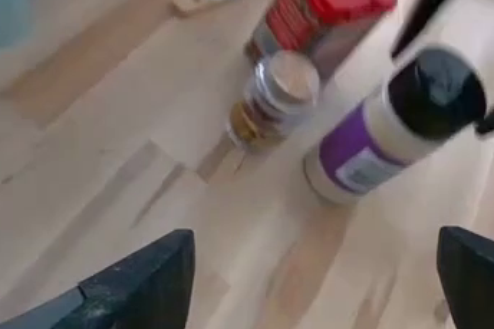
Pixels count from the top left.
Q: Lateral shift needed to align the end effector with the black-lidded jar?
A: 48 millimetres right
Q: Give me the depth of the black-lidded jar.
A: around 240 millimetres
